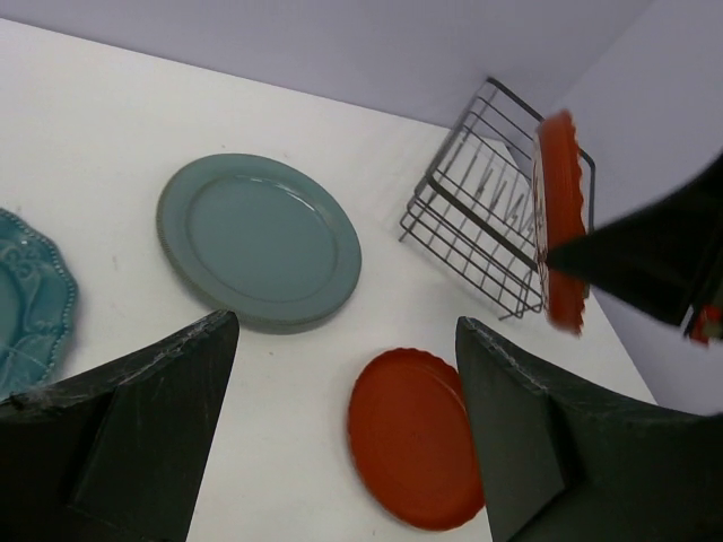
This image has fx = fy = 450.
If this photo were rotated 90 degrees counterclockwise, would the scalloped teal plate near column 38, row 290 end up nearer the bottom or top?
bottom
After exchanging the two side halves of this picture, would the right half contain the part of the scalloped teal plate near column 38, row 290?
yes
